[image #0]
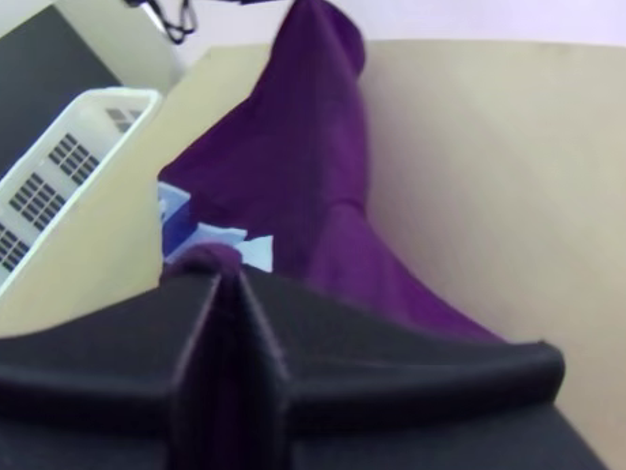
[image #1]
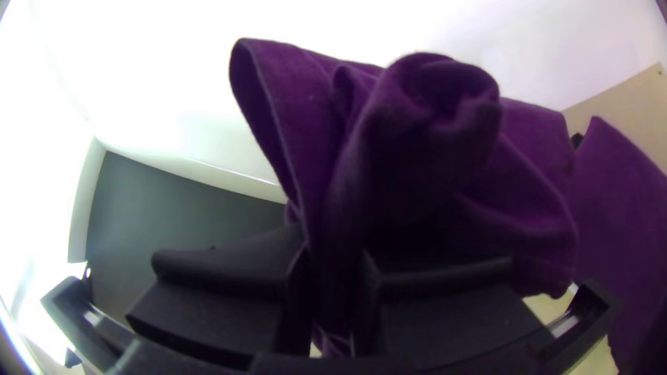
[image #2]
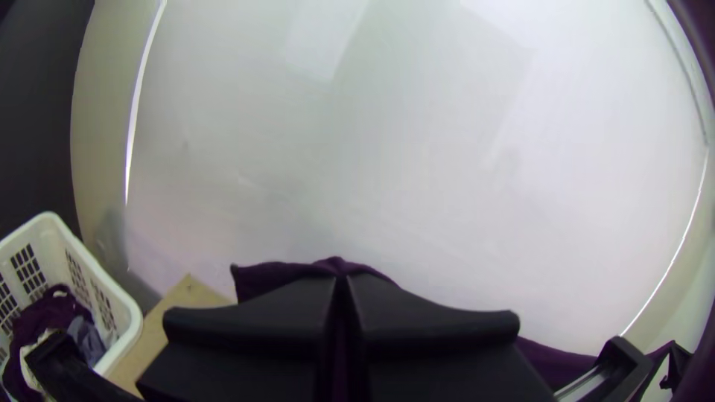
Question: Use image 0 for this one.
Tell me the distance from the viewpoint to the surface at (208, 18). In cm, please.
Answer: 91.8 centimeters.

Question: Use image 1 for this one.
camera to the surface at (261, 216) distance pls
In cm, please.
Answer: 176.6 centimeters.

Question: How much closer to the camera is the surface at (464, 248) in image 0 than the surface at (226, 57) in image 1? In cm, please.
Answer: 7.4 centimeters.

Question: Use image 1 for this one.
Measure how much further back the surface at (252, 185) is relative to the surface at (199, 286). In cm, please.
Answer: 138.0 centimeters.

